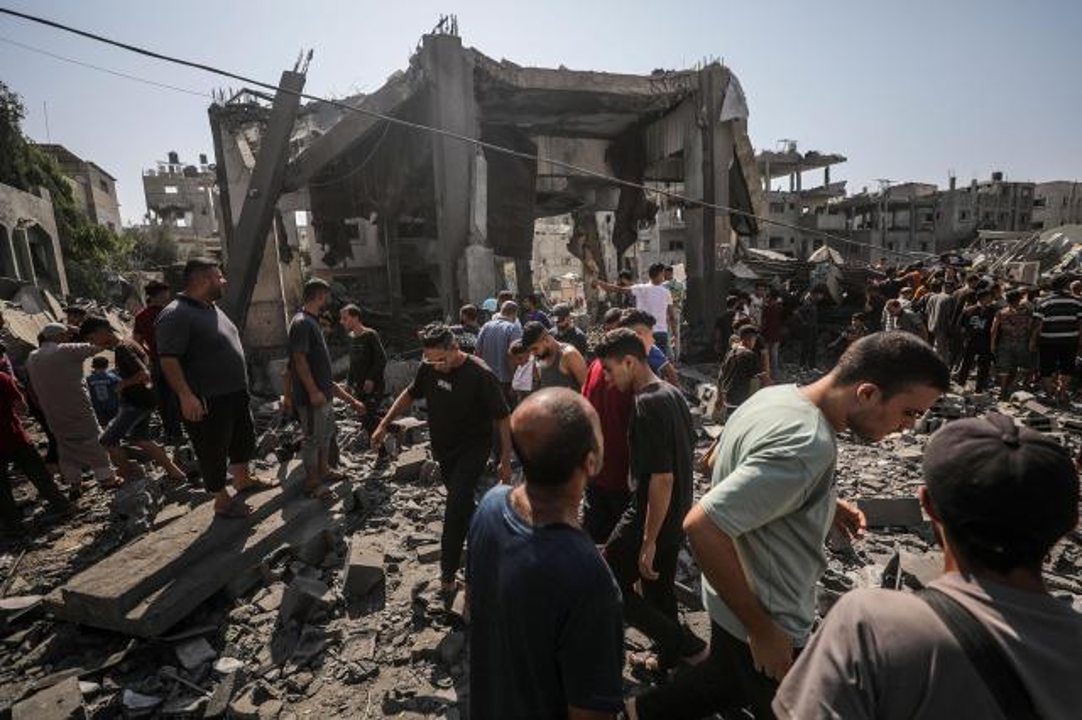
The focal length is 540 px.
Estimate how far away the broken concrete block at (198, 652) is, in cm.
322.7
